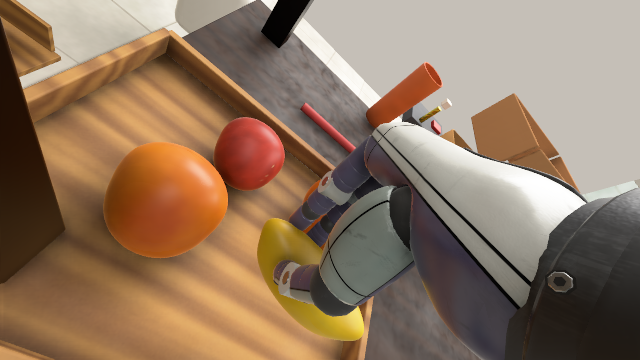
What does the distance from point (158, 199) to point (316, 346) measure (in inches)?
8.63

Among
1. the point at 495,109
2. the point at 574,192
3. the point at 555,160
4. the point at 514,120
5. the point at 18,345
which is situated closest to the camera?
the point at 574,192

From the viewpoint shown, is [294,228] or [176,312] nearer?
[294,228]

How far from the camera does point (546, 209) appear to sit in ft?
0.17

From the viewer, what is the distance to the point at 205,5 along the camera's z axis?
1.02 meters

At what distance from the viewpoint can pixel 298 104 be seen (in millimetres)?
463

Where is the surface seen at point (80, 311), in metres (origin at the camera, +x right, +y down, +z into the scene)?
(-0.167, 0.092, 0.178)

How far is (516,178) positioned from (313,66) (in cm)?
54.9

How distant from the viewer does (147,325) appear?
0.20 metres

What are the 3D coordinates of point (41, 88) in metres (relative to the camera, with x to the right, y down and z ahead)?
(-0.208, -0.068, 0.190)

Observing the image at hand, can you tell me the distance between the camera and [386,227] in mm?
80

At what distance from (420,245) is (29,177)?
0.529 feet

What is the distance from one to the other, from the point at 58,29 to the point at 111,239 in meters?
1.37

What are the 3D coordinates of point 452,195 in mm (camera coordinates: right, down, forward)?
(34, 4, 65)

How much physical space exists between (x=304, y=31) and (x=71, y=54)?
5.543ft

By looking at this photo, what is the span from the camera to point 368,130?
0.58m

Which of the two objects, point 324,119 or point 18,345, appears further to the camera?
point 324,119

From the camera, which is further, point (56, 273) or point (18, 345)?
point (56, 273)

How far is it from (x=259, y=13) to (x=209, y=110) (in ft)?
1.03

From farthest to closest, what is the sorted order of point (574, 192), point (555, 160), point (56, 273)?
point (555, 160), point (56, 273), point (574, 192)

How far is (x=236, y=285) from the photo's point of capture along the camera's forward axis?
24.7 centimetres

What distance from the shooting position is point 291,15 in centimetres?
44.8

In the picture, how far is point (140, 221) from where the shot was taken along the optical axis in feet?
0.55
